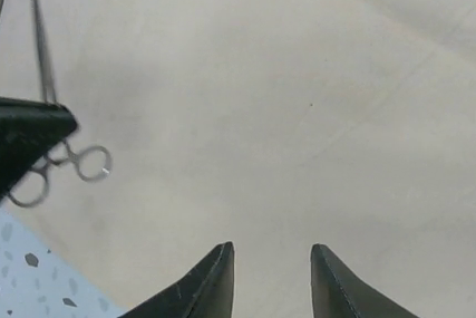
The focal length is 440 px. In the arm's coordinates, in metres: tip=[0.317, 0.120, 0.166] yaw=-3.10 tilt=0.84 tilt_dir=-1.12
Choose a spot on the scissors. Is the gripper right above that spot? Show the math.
Scissors: at (99, 151)
Where the gripper would land: (367, 203)
Offset right in the image: about -0.225 m
Offset up in the image: about 0.032 m
Image right, in the arm's axes = (cos(yaw), sin(yaw)) = (cos(-3.10), sin(-3.10)) = (-0.999, -0.042)
Image up, in the arm's axes = (-sin(yaw), cos(yaw)) = (0.042, -0.999)
Move = offset right * image right + offset up * image up = -0.225 * (-0.999, -0.042) + 0.032 * (0.042, -0.999) = (0.226, -0.023) m
New position = tip + move = (0.317, 0.120) + (0.226, -0.023) = (0.543, 0.097) m
Distance to move = sqrt(0.226^2 + (-0.023)^2) = 0.227 m
Lined up (within 0.02 m)? 0.227 >= 0.02, so no
